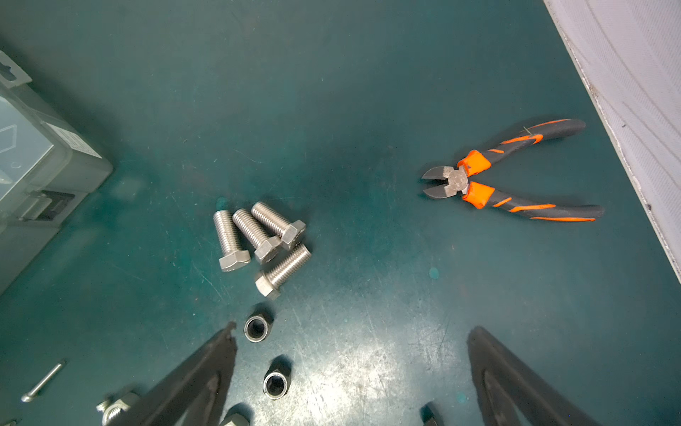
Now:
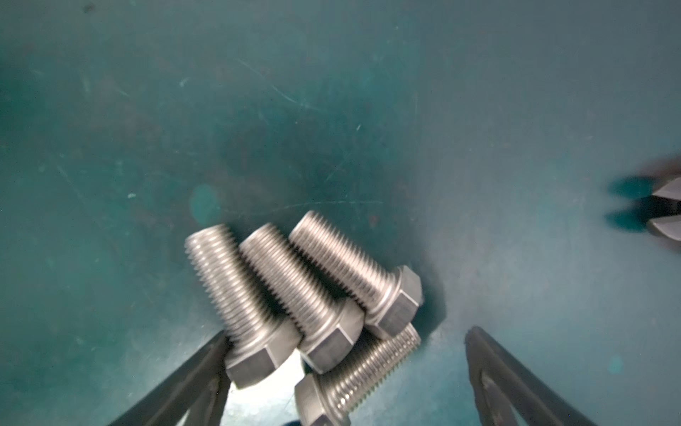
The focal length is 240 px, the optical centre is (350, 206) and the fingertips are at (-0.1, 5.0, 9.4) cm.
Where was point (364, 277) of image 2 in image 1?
[279, 223]
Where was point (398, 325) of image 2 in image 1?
[289, 239]
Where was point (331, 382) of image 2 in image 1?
[270, 273]
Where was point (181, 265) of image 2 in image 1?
[212, 229]
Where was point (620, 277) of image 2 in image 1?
[422, 221]
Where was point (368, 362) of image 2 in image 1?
[286, 263]
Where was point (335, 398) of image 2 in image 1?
[271, 277]
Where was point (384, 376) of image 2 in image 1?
[295, 270]
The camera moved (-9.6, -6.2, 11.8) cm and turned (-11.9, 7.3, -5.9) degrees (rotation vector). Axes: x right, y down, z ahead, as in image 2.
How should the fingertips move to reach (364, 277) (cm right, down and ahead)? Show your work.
Same point in image 1: (279, 223)
Lens distortion: small
Without the rotation = (279, 223) rotated by (11.9, -7.3, 5.9) degrees = (244, 163)
Disparity in x = 244 - 364 = -120 px
Pixels from centre = 244 - 350 = -106 px
Depth = (focal length × move right - pixels from centre × move ahead) / disparity = (240 × (-9.6) - (-106) × 11.8) / (-120) = (-2304 - (-1250.8)) / (-120) = -1053.2 / (-120) = 8.8 cm
Right of the camera ≈ 0.5 cm
Down from the camera ≈ 2.4 cm
Offset = (right, down, depth) - fingertips = (0.5, 2.4, 8.8) - (-0.1, 5.0, 9.4) = (0.6, -2.6, -0.6) cm
Would the fingertips close on that exact spot? no
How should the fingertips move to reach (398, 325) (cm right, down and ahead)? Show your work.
Same point in image 1: (289, 239)
Lens distortion: small
Without the rotation = (289, 239) rotated by (11.9, -7.3, 5.9) degrees = (255, 181)
Disparity in y = 181 - 325 = -144 px
Pixels from centre = 181 - 206 = -25 px
Depth = (focal length × move down - pixels from centre × move ahead) / disparity = (240 × (-6.2) - (-25) × 11.8) / (-144) = (-1488 - (-295)) / (-144) = -1193 / (-144) = 8.3 cm
Right of the camera ≈ 1.6 cm
Down from the camera ≈ 3.9 cm
Offset = (right, down, depth) - fingertips = (1.6, 3.9, 8.3) - (-0.1, 5.0, 9.4) = (1.7, -1.1, -1.1) cm
Would the fingertips close on that exact spot? maybe
